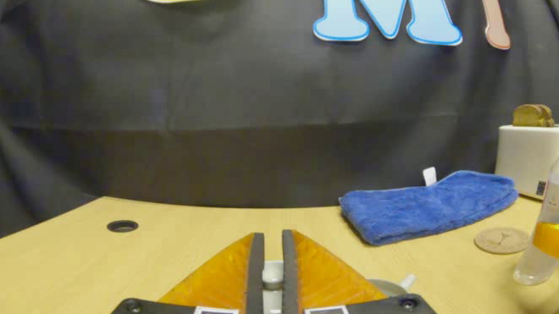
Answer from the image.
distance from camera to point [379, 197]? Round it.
about 0.49 m

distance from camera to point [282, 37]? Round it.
about 0.50 m

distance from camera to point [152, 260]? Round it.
about 0.31 m

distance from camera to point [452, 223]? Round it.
about 0.37 m

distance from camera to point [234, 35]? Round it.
about 0.49 m

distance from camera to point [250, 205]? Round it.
about 0.56 m

